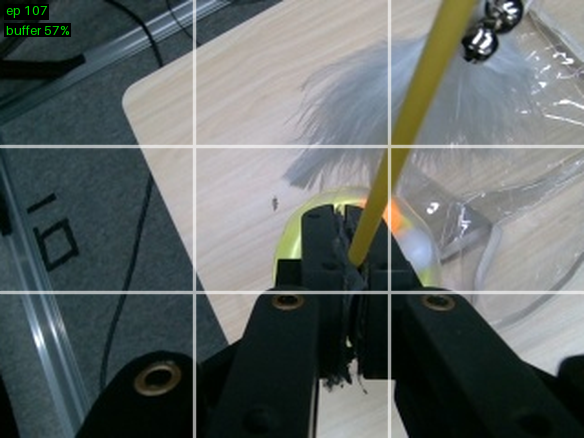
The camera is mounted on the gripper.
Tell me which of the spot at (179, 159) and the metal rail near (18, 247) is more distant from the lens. The metal rail near (18, 247) is further.
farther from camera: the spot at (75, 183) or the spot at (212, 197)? The spot at (75, 183), it's more distant.
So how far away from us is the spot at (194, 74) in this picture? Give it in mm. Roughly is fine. About 480 mm from the camera.
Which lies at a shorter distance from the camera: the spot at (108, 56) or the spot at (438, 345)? The spot at (438, 345) is closer.
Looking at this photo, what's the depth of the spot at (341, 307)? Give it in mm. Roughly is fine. It's 87 mm away.
